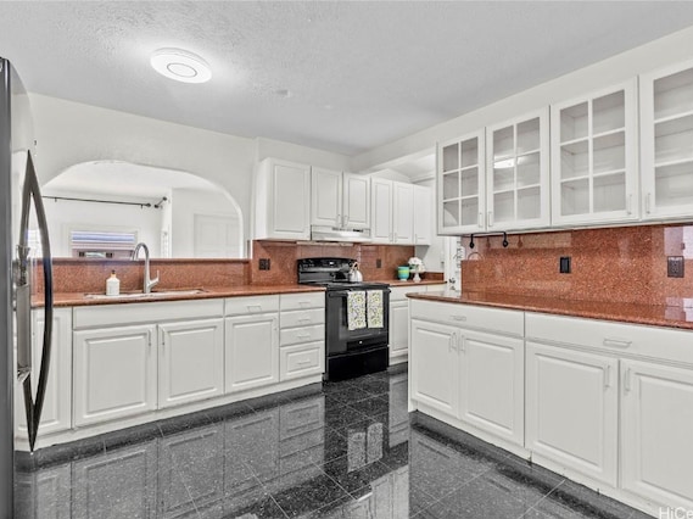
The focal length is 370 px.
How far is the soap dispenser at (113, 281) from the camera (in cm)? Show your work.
Endpoints: (112, 270), (112, 296)
True size ≈ 19.9 cm
Size in pixels = 296 - 270 = 26 px
Distance from the camera = focal length · true size / size in pixels = 370 · 19.9 / 26 = 283.2 cm
